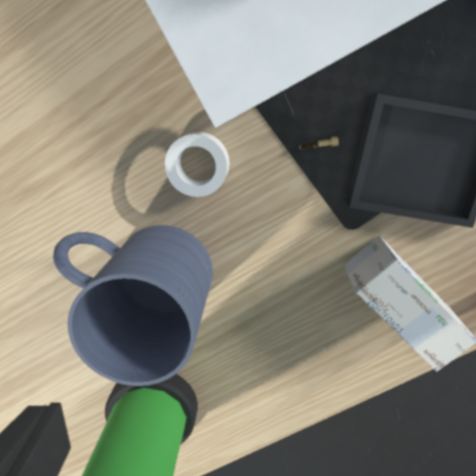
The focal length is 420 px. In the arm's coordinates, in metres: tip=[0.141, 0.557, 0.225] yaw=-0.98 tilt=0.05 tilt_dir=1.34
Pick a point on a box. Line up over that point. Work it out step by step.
Box: pixel (407, 304)
Going straight down, the gripper lands at: (274, 173)
Offset right in the image ≈ 0.102 m
Offset up in the image ≈ -0.095 m
Image right, in the arm's axes = (cos(yaw), sin(yaw)) = (cos(-0.98), sin(-0.98)) = (0.557, -0.830)
Image up, in the arm's axes = (-sin(yaw), cos(yaw)) = (0.830, 0.557)
Move = offset right × image right + offset up × image up = 0.102 × (0.557, -0.830) + (-0.095) × (0.830, 0.557) = (-0.022, -0.138) m
Goal = tip + move = (0.141, 0.557) + (-0.022, -0.138) = (0.119, 0.419) m
Length of the move = √((-0.022)² + (-0.138)²) = 0.140 m
Lined up to begin with (within 0.02 m)? 0.140 ≥ 0.02, so no
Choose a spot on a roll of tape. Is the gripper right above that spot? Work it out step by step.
Roll of tape: pixel (181, 175)
Going straight down, the gripper lands at: (274, 173)
Offset right in the image ≈ -0.077 m
Offset up in the image ≈ 0.002 m
Image right, in the arm's axes = (cos(yaw), sin(yaw)) = (cos(-0.98), sin(-0.98)) = (0.557, -0.830)
Image up, in the arm's axes = (-sin(yaw), cos(yaw)) = (0.830, 0.557)
Move = offset right × image right + offset up × image up = -0.077 × (0.557, -0.830) + 0.002 × (0.830, 0.557) = (-0.041, 0.065) m
Goal = tip + move = (0.141, 0.557) + (-0.041, 0.065) = (0.100, 0.622) m
Length of the move = √((-0.041)² + 0.065²) = 0.077 m
Lined up (within 0.02 m)? 0.077 ≥ 0.02, so no
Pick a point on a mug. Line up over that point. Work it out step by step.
Mug: pixel (134, 311)
Going straight down, the gripper lands at: (274, 173)
Offset right in the image ≈ -0.127 m
Offset up in the image ≈ -0.119 m
Image right, in the arm's axes = (cos(yaw), sin(yaw)) = (cos(-0.98), sin(-0.98)) = (0.557, -0.830)
Image up, in the arm's axes = (-sin(yaw), cos(yaw)) = (0.830, 0.557)
Move = offset right × image right + offset up × image up = -0.127 × (0.557, -0.830) + (-0.119) × (0.830, 0.557) = (-0.170, 0.039) m
Goal = tip + move = (0.141, 0.557) + (-0.170, 0.039) = (-0.029, 0.596) m
Length of the move = √((-0.170)² + 0.039²) = 0.174 m
Lined up to begin with (within 0.02 m)? 0.174 ≥ 0.02, so no
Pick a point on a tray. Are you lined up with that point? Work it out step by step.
Tray: pixel (426, 160)
Going straight down, the gripper lands at: (274, 173)
Offset right in the image ≈ 0.124 m
Offset up in the image ≈ 0.009 m
Image right, in the arm's axes = (cos(yaw), sin(yaw)) = (cos(-0.98), sin(-0.98)) = (0.557, -0.830)
Image up, in the arm's axes = (-sin(yaw), cos(yaw)) = (0.830, 0.557)
Move = offset right × image right + offset up × image up = 0.124 × (0.557, -0.830) + 0.009 × (0.830, 0.557) = (0.077, -0.098) m
Goal = tip + move = (0.141, 0.557) + (0.077, -0.098) = (0.218, 0.459) m
Length of the move = √(0.077² + (-0.098)²) = 0.125 m
Lined up (within 0.02 m)? 0.125 ≥ 0.02, so no
